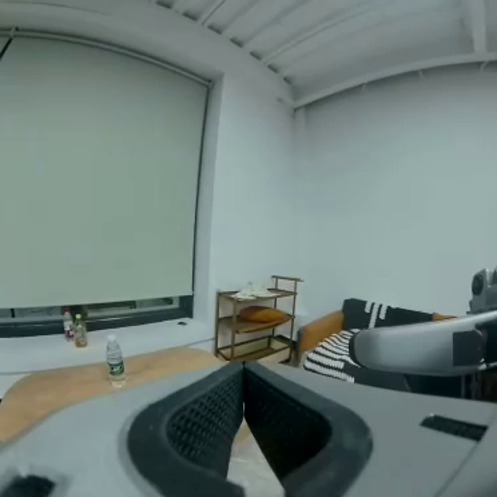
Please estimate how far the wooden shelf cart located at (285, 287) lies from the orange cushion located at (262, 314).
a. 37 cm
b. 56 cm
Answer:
b.
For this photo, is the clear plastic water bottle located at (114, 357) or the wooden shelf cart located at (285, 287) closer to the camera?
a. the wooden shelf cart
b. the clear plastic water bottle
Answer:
b.
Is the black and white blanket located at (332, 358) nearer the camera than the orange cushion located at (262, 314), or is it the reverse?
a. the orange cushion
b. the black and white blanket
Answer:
b.
